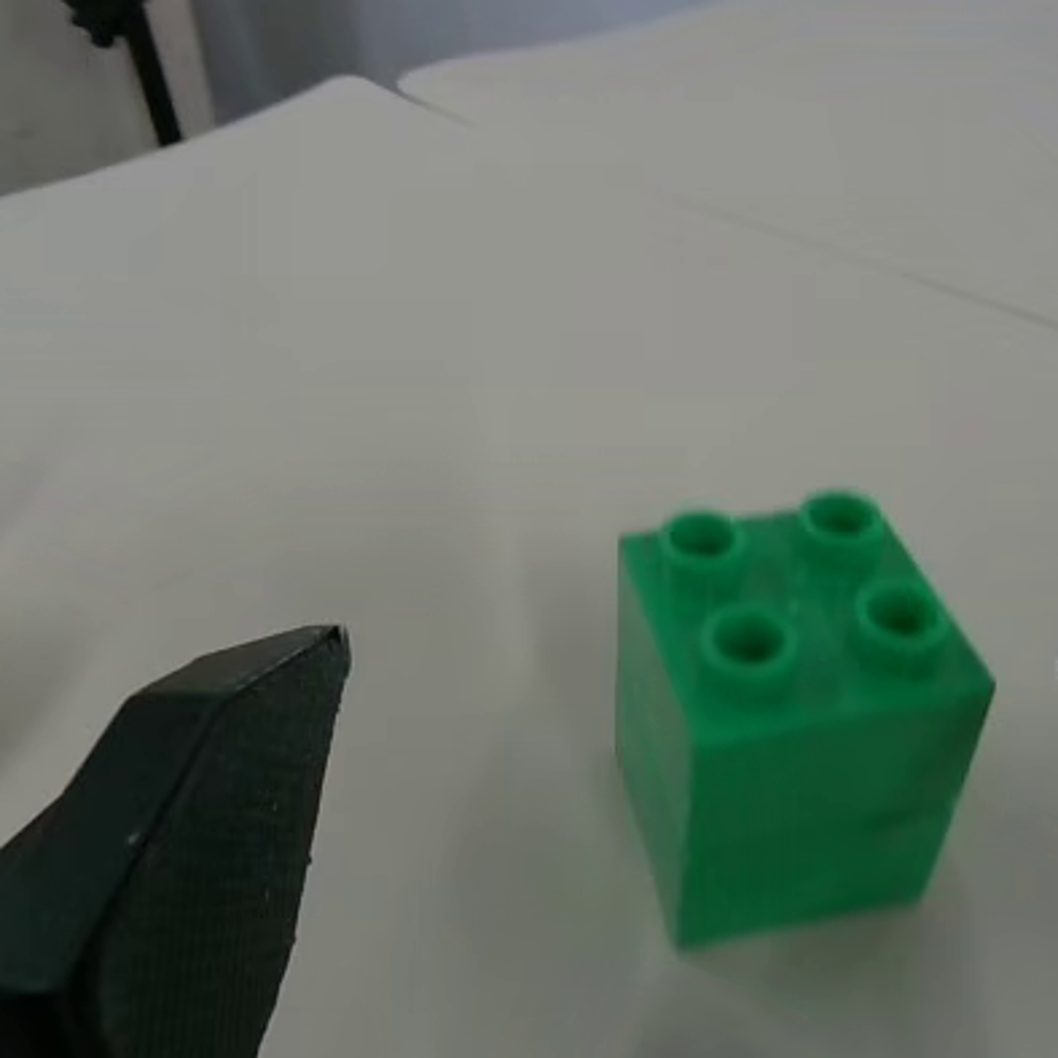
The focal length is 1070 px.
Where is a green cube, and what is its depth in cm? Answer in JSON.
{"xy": [804, 710], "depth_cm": 10.9}
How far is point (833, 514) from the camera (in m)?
0.129
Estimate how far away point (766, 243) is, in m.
0.283
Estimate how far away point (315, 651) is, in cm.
9.5
